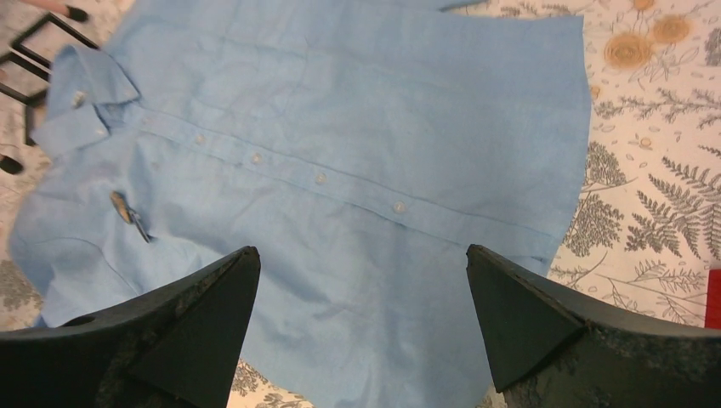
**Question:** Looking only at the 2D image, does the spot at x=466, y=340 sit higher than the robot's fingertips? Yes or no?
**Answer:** No.

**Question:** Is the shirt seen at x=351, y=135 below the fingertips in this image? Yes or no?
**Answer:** No.

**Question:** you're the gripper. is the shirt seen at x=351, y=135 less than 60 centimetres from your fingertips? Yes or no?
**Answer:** Yes.

